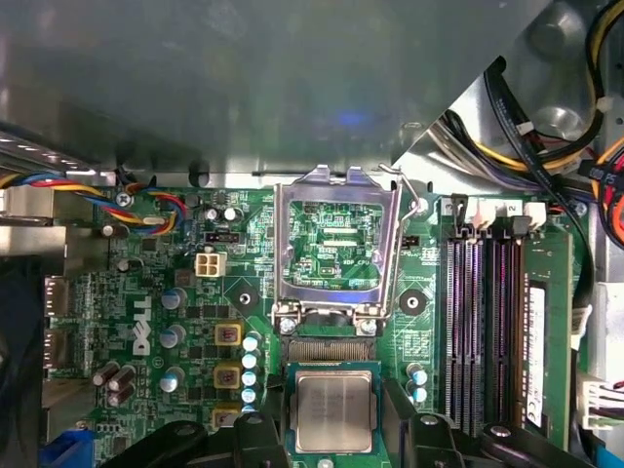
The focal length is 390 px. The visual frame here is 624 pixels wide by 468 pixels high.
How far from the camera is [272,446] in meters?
0.091

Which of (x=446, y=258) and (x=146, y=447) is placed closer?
(x=146, y=447)

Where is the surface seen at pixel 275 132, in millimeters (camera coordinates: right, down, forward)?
(-11, -32, 117)

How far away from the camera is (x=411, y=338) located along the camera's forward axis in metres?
0.173

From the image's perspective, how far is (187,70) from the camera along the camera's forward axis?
0.076m

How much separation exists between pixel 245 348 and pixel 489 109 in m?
0.158

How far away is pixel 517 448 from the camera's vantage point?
3.89 inches

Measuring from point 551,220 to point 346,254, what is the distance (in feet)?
0.311

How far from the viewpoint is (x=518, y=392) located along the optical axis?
162 mm

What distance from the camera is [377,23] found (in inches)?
2.30

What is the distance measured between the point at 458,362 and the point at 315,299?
0.069 meters

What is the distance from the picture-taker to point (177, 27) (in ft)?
0.199

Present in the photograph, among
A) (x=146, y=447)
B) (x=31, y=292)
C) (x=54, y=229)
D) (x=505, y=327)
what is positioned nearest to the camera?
(x=146, y=447)

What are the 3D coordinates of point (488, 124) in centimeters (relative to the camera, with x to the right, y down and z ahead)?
(8.3, -5.4, 18.1)

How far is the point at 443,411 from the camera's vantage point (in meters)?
0.173

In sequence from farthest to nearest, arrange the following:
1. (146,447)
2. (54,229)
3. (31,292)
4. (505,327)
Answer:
(505,327) → (54,229) → (31,292) → (146,447)

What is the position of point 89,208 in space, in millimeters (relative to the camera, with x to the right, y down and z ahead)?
(-99, -14, 170)

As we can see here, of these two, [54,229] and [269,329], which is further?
[269,329]

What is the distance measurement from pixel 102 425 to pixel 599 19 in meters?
0.293

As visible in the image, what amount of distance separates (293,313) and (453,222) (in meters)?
0.081

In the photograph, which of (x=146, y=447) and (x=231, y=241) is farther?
(x=231, y=241)

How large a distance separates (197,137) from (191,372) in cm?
10.6

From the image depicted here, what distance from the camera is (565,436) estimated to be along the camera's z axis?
13.5cm
